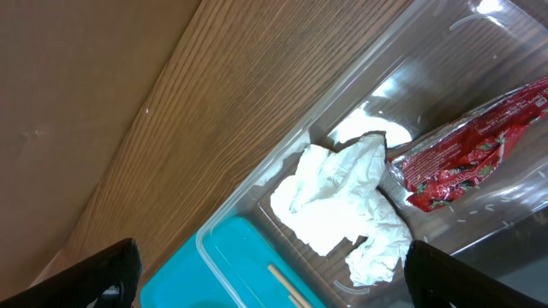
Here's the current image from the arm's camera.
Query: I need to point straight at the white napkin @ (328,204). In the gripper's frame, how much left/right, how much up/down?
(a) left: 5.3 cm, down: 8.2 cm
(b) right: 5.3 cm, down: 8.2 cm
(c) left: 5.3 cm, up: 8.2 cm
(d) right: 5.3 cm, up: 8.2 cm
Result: b
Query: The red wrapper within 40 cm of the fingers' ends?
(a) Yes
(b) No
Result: a
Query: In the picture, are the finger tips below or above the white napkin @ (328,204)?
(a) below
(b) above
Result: a
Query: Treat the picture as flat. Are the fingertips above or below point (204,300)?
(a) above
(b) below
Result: a
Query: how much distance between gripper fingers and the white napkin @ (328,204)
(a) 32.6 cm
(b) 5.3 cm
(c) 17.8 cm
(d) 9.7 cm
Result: c
